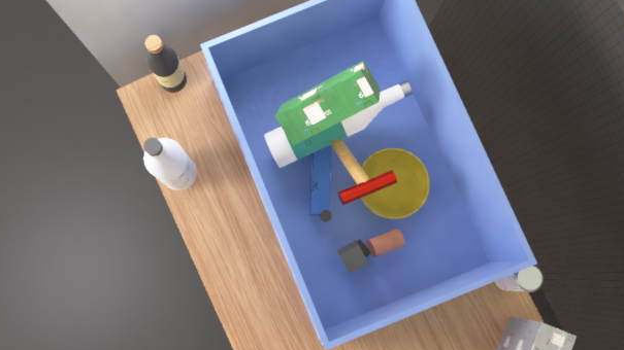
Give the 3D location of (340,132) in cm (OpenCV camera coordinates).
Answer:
(5.6, -8.4, 131.6)

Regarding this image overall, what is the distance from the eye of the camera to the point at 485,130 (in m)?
2.18

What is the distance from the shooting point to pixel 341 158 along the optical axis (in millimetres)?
1302

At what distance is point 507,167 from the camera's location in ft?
7.02

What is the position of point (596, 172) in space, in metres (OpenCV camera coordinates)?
(0.679, -0.006, 1.650)

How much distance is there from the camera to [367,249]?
1.36 meters

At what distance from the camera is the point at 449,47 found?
2149 mm

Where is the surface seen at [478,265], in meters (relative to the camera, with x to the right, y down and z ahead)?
(0.342, 0.187, 1.402)

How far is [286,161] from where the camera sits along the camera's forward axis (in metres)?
1.33

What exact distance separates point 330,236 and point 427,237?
20.2cm

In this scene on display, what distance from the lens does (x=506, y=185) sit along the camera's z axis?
221.6cm

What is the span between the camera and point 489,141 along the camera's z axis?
7.172 ft

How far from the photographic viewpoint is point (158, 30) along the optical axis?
143.8cm

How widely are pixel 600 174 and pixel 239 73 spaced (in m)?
0.89

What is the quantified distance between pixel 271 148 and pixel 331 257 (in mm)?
268

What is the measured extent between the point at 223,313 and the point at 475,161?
59.0 centimetres
